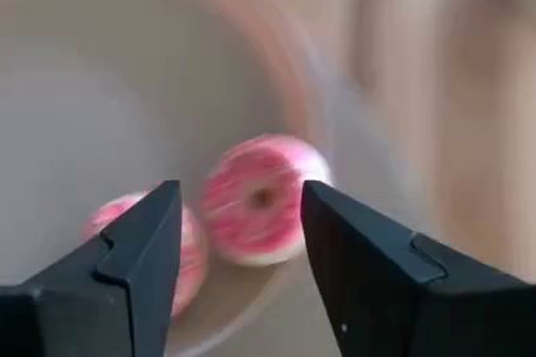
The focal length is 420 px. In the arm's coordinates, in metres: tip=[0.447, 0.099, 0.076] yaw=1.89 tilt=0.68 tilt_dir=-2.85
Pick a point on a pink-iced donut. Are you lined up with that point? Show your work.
Pink-iced donut: pixel (251, 199)
Where the gripper would land if it went straight down: (231, 218)
Gap right in the image ~ 0.008 m
Gap up in the image ~ 0.008 m
Image right, in the arm's axes = (cos(yaw), sin(yaw)) = (cos(1.89), sin(1.89)) = (-0.314, 0.949)
Image up, in the arm's axes = (-sin(yaw), cos(yaw)) = (-0.949, -0.314)
Move = gap right * image right + gap up * image up = 0.008 * (-0.314, 0.949) + 0.008 * (-0.949, -0.314) = (-0.010, 0.005) m
Target = tip + move = (0.447, 0.099) + (-0.010, 0.005) = (0.437, 0.104) m
Length of the move = sqrt((-0.010)**2 + 0.005**2) = 0.011 m
Lined up (within 0.02 m)? 0.011 < 0.02, so yes
